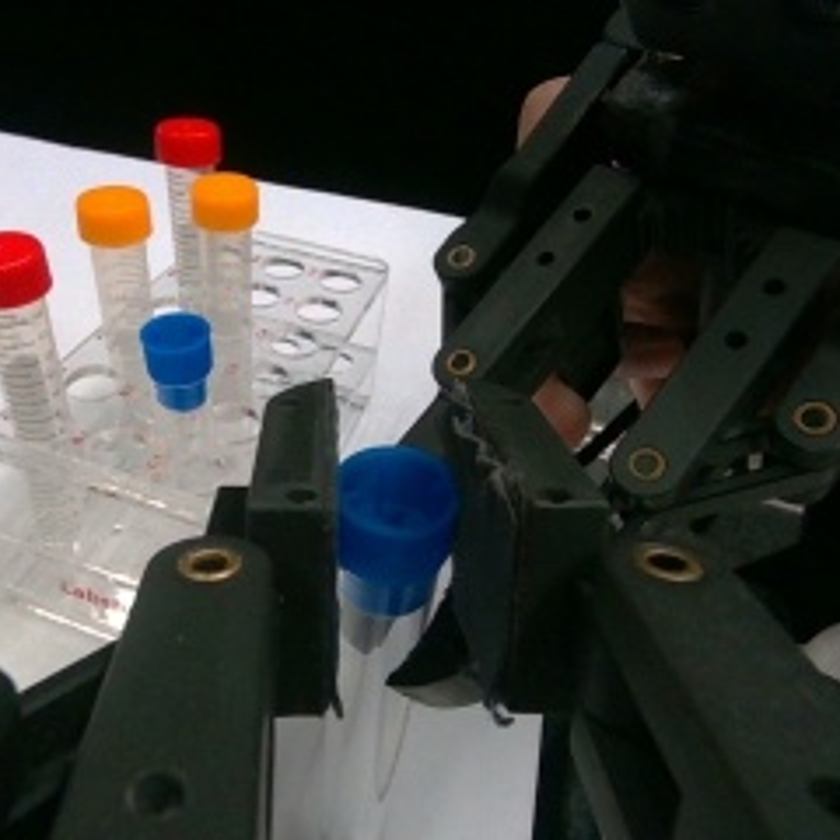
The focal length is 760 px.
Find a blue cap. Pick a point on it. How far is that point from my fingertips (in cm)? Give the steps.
Where the fingertips would meet: at (386, 471), depth ≈ 11.4 cm
Blue cap: at (397, 484), depth ≈ 9.5 cm
Ahead = object depth − fingertip depth = 9.5 − 11.4 = -1.9 cm
Right of the fingertips ≈ 0.0 cm
Down from the fingertips ≈ 0.0 cm
Distance = √(ahead² + right² + down²) = √((-1.9)² + 0.0² + 0.0²) = 1.9 cm
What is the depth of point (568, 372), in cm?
15.5
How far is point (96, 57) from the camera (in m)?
1.019
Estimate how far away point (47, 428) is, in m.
0.209
